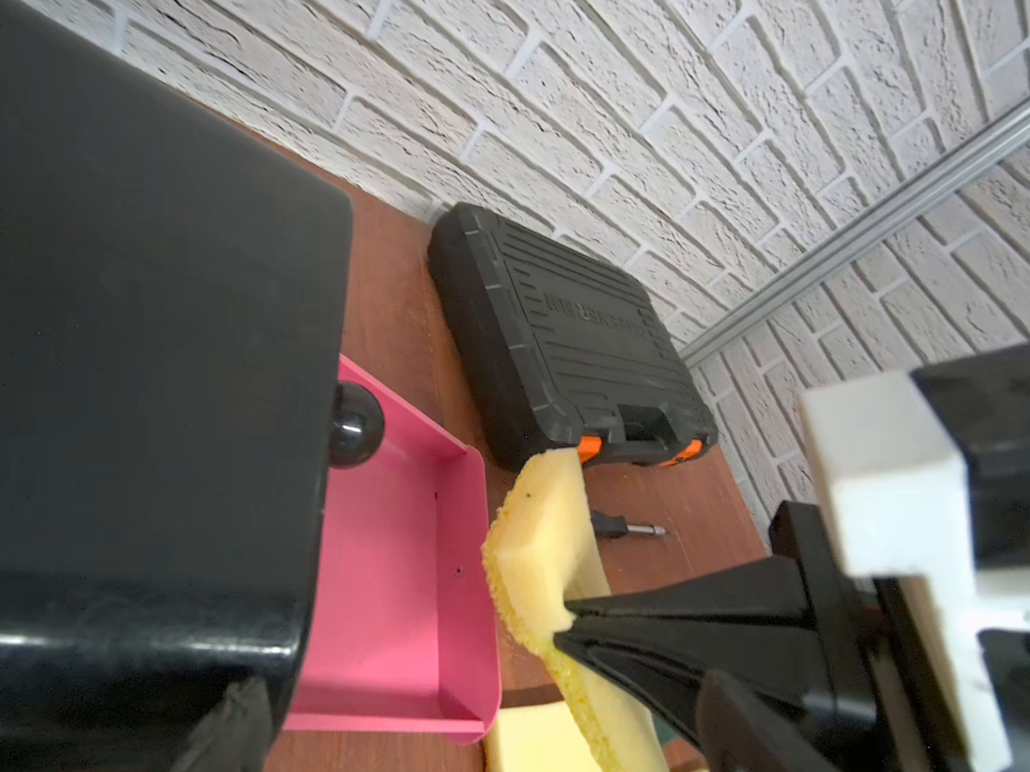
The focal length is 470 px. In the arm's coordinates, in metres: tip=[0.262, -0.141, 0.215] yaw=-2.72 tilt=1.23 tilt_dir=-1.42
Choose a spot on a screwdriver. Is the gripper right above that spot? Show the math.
Screwdriver: pixel (612, 526)
Where the gripper would land: (410, 711)
Offset right in the picture ≈ 0.290 m
Offset up in the picture ≈ 0.194 m
Picture right, in the arm's axes = (cos(yaw), sin(yaw)) = (cos(-2.72), sin(-2.72)) = (-0.912, -0.409)
Picture up, in the arm's axes = (-sin(yaw), cos(yaw)) = (0.409, -0.912)
Move = offset right × picture right + offset up × picture up = 0.290 × (-0.912, -0.409) + 0.194 × (0.409, -0.912) = (-0.185, -0.296) m
Target = tip + move = (0.262, -0.141) + (-0.185, -0.296) = (0.077, -0.437) m
Length of the move = √((-0.185)² + (-0.296)²) = 0.349 m
Lined up (within 0.02 m)? 0.349 ≥ 0.02, so no
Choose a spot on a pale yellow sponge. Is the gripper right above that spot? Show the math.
Pale yellow sponge: pixel (542, 558)
Where the gripper would land: (410, 711)
Offset right in the picture ≈ 0.049 m
Offset up in the picture ≈ 0.049 m
Picture right, in the arm's axes = (cos(yaw), sin(yaw)) = (cos(-2.72), sin(-2.72)) = (-0.912, -0.409)
Picture up, in the arm's axes = (-sin(yaw), cos(yaw)) = (0.409, -0.912)
Move = offset right × picture right + offset up × picture up = 0.049 × (-0.912, -0.409) + 0.049 × (0.409, -0.912) = (-0.025, -0.065) m
Target = tip + move = (0.262, -0.141) + (-0.025, -0.065) = (0.237, -0.206) m
Length of the move = √((-0.025)² + (-0.065)²) = 0.070 m
Lined up (within 0.02 m)? 0.070 ≥ 0.02, so no
